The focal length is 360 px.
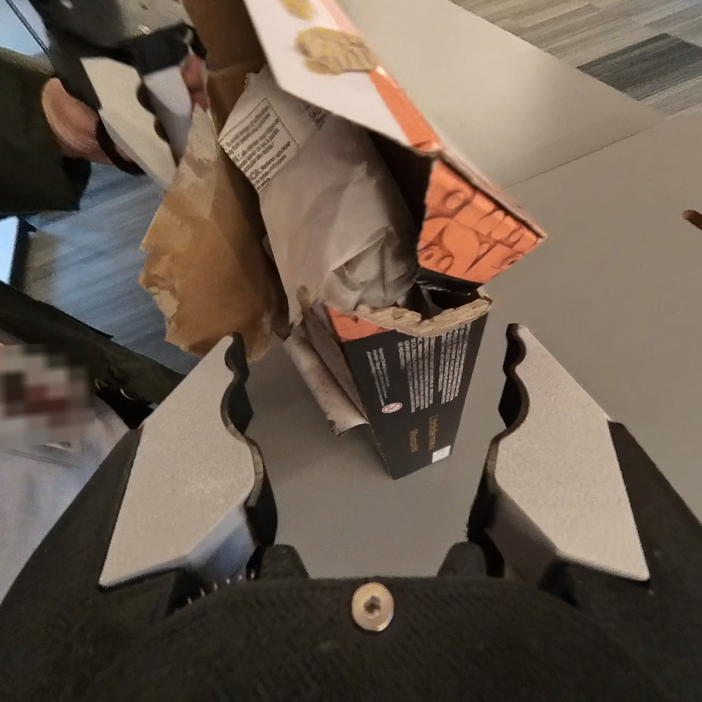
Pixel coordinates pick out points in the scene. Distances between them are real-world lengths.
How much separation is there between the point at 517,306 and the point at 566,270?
0.259ft

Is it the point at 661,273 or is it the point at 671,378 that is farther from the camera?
the point at 661,273

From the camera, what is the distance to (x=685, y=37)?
6.178 feet

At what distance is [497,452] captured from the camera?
7.6 cm

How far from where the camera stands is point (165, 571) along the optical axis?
61 millimetres

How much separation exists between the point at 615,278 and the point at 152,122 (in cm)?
44.7

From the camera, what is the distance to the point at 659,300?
36.0cm

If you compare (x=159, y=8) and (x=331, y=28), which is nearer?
(x=331, y=28)

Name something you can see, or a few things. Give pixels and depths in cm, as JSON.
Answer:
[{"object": "bag", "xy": [330, 206], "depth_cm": 12.9}]

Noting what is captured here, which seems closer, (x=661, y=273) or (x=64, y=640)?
(x=64, y=640)

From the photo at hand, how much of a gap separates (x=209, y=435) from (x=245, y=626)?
45mm

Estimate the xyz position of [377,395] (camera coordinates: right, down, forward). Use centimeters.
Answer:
(1.6, 2.4, 19.3)

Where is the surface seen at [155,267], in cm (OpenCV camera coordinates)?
(-8.2, -3.6, 16.3)

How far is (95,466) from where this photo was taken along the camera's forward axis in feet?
0.848

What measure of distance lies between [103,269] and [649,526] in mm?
2167

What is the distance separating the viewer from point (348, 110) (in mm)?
91

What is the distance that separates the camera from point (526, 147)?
0.584 m

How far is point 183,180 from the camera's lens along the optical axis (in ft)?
0.526
